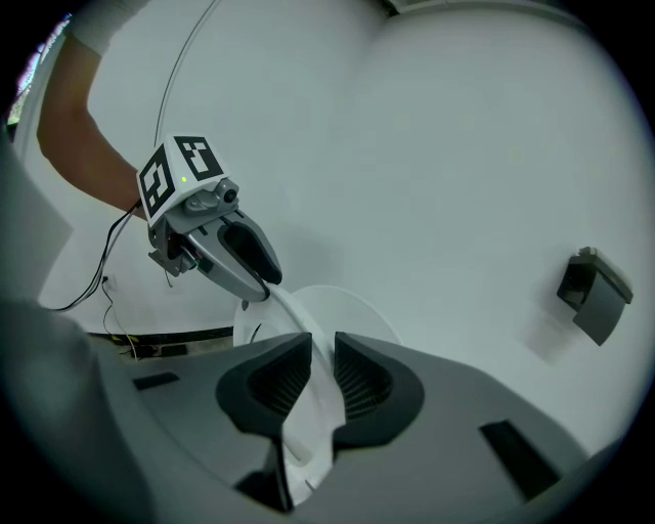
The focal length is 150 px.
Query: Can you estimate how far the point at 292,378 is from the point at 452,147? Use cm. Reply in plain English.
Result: Just about 60.5 cm.
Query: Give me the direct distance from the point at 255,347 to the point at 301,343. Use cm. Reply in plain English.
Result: My estimate is 3.2 cm.
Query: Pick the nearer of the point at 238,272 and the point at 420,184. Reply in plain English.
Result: The point at 238,272 is the nearer one.
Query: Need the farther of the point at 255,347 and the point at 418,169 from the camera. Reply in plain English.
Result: The point at 418,169 is deeper.
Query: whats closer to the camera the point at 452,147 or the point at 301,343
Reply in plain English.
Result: That's the point at 301,343.
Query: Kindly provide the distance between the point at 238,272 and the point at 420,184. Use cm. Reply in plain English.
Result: It comes to 50.6 cm.
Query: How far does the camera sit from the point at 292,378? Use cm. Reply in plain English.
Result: 8.6 cm.
